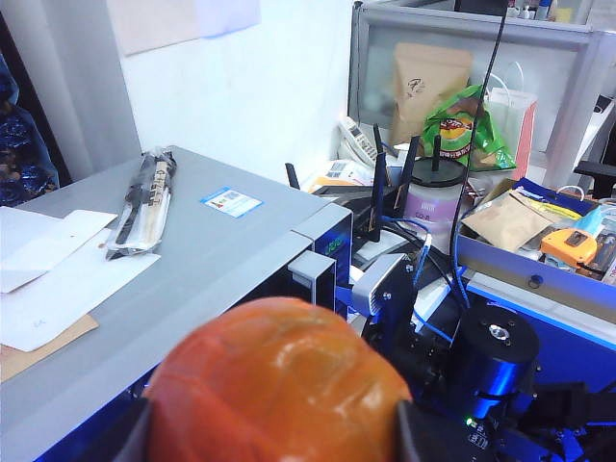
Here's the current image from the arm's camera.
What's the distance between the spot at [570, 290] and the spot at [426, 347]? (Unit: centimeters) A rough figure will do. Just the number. 45
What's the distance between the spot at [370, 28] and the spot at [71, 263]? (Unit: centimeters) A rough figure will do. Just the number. 106
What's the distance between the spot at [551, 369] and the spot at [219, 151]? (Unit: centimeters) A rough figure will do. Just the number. 72
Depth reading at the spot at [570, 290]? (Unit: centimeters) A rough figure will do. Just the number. 72
